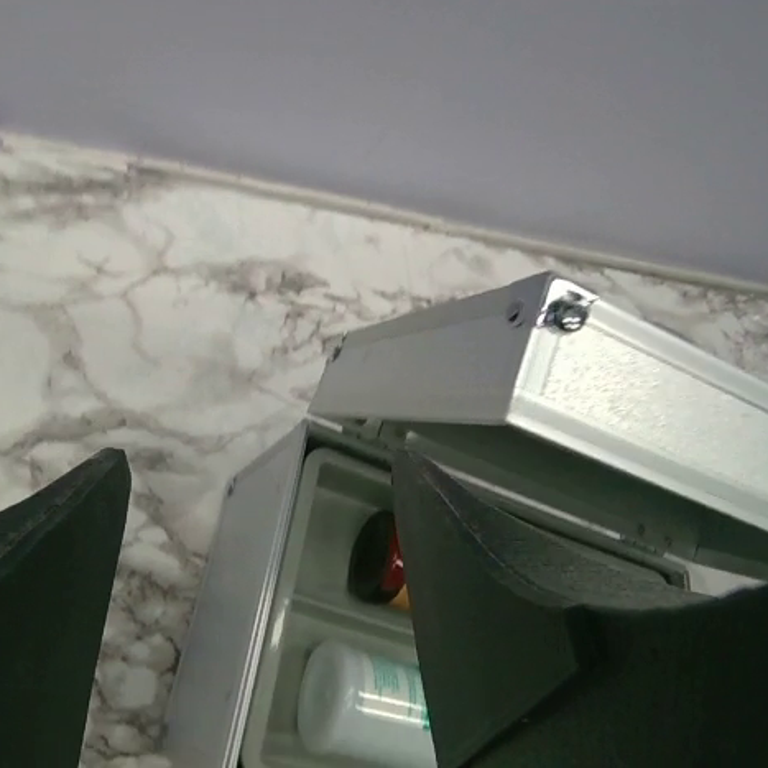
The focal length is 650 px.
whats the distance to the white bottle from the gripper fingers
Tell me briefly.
0.157 meters in a straight line.

